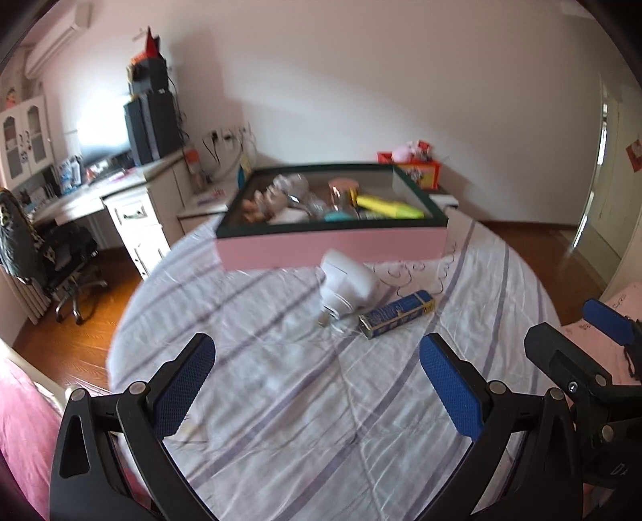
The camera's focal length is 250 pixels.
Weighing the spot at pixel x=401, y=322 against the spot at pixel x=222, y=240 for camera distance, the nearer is the spot at pixel x=401, y=322.
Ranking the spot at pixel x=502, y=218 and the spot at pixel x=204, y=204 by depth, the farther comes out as the spot at pixel x=502, y=218.
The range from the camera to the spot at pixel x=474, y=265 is 27 cm.
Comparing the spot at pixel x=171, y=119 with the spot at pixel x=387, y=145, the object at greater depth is the spot at pixel x=387, y=145.
